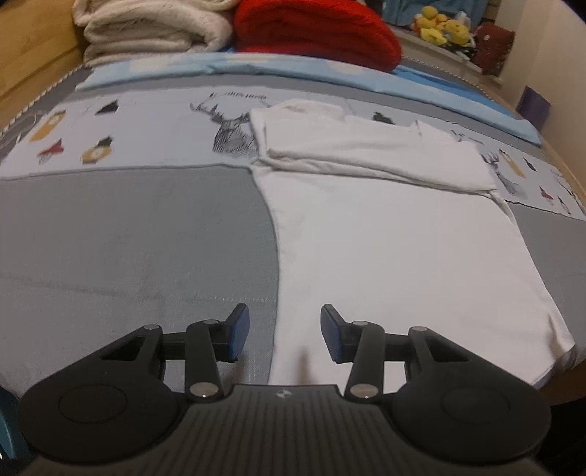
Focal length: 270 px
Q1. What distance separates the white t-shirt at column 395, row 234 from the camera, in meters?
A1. 0.324 m

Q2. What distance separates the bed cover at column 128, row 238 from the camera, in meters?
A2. 0.275 m

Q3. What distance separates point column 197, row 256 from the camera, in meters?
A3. 0.272 m

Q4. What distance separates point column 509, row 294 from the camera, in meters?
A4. 0.288 m

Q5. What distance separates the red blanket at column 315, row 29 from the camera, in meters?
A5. 0.661 m

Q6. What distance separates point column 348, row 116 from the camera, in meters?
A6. 0.516 m

